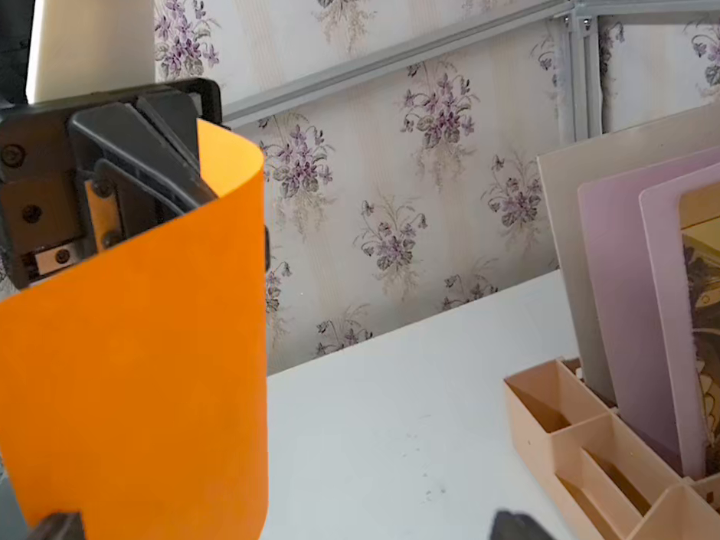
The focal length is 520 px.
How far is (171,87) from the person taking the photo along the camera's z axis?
0.18 metres

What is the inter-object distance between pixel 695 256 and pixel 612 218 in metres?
0.06

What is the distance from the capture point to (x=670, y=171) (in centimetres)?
44.8

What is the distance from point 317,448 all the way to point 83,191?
56.5 cm

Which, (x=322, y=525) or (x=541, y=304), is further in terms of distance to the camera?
(x=541, y=304)

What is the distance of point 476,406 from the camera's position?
69.5 cm

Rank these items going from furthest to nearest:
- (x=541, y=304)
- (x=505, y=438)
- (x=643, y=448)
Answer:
(x=541, y=304)
(x=505, y=438)
(x=643, y=448)

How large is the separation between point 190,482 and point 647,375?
467mm

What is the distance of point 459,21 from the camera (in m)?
0.76

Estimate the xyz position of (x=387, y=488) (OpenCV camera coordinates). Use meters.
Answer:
(0.025, 0.231, 0.613)

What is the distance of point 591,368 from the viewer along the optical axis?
1.840 ft

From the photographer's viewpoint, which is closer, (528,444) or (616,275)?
(616,275)

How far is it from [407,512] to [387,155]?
0.47 meters

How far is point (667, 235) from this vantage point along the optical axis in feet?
1.38

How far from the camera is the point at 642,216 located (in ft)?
1.36

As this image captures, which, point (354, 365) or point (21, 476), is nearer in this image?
point (21, 476)

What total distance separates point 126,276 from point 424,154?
76.4cm

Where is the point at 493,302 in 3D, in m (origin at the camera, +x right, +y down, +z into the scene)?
(0.203, 0.046, 0.872)

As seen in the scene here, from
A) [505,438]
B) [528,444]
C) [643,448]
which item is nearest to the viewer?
[643,448]

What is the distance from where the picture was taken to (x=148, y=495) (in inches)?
4.58

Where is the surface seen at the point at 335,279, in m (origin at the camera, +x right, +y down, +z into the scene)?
(-0.047, 0.013, 0.863)

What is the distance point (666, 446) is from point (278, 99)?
0.56m

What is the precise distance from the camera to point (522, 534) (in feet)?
0.29
